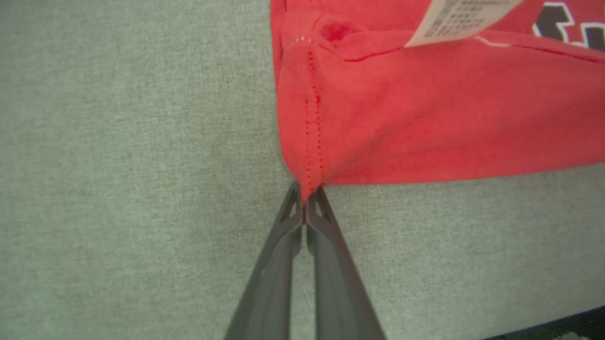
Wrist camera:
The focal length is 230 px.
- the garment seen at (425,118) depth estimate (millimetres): 101
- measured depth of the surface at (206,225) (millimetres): 99
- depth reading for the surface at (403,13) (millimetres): 109
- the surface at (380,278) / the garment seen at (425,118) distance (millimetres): 74
